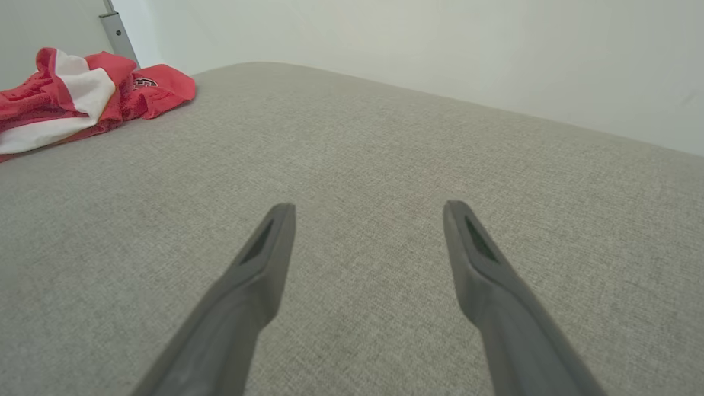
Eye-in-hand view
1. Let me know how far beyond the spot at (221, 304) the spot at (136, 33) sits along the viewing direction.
roughly 34.9 inches
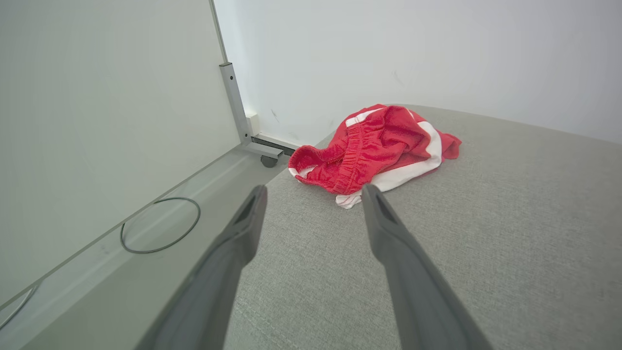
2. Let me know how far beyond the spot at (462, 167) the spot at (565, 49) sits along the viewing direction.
roughly 4.8 inches
